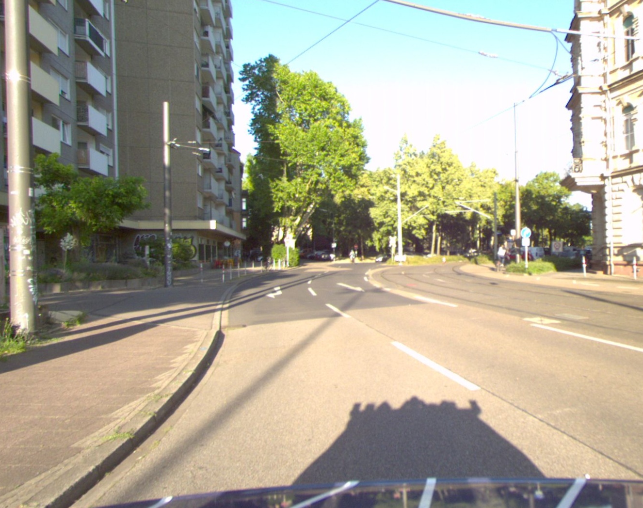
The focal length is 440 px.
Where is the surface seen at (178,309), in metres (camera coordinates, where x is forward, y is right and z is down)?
(14.62, -3.94, 1.67)

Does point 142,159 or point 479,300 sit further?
point 142,159

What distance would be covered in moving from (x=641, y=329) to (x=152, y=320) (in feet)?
36.9

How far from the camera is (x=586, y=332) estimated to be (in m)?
7.36

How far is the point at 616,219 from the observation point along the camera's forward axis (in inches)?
719

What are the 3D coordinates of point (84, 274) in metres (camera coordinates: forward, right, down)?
(20.19, -8.76, 0.82)

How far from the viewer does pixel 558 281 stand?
19.4m

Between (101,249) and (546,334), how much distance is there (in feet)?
124

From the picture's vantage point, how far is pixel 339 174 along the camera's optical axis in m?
51.5

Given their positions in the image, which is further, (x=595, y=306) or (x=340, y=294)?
(x=340, y=294)

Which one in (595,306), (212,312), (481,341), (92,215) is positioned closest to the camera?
(481,341)

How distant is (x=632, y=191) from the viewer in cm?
1751

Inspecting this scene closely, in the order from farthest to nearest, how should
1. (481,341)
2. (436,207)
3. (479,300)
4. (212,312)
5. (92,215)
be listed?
1. (436,207)
2. (92,215)
3. (212,312)
4. (479,300)
5. (481,341)

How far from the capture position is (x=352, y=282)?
23140 mm

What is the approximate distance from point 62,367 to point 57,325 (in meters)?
4.06

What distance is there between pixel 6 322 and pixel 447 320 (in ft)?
25.7

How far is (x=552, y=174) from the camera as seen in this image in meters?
71.8

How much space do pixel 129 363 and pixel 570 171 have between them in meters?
20.7

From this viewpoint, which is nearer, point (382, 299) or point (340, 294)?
point (382, 299)

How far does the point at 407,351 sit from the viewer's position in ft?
23.5

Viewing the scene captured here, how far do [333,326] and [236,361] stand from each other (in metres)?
3.04

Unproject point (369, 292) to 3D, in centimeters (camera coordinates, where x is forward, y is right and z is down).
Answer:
(1794, 214, 154)

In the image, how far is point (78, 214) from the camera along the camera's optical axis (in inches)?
831
